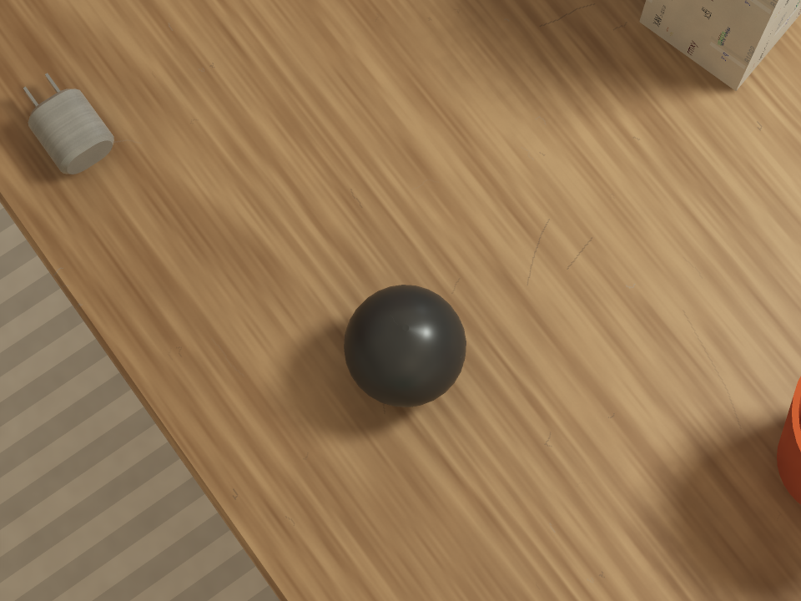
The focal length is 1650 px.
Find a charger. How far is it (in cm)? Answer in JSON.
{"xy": [69, 129], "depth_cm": 80.4}
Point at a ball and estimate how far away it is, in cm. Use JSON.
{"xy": [405, 345], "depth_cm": 73.8}
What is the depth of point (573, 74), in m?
0.842
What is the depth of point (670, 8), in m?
0.819
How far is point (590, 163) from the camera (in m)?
0.826
